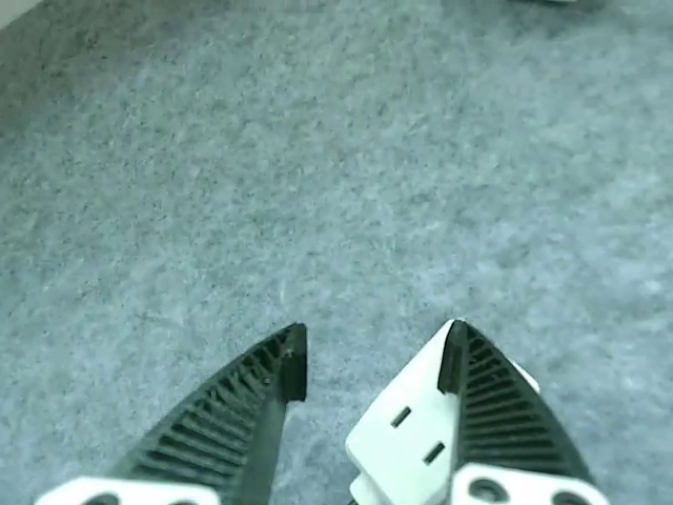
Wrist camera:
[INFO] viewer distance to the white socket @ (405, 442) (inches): 4.9
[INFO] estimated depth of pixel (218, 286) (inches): 7.5
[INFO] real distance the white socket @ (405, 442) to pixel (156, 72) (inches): 8.8
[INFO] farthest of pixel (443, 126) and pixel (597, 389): pixel (443, 126)
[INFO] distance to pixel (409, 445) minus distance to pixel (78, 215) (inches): -4.8
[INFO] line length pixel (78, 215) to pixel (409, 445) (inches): 8.2
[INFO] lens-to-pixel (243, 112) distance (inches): 8.4
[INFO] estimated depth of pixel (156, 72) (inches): 9.8
